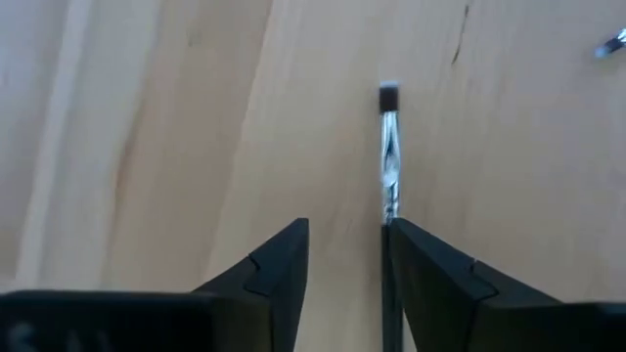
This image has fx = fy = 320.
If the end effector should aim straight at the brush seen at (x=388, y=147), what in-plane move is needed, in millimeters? Getting the TCP in line with the brush seen at (x=388, y=147) takes 17 mm right and 26 mm up.
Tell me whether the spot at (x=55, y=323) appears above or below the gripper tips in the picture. In the picture, the spot at (x=55, y=323) is below the gripper tips.
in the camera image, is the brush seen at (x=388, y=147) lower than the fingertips No.
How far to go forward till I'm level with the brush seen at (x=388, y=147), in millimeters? The approach depth from the fingertips to the brush seen at (x=388, y=147) is about 20 mm.
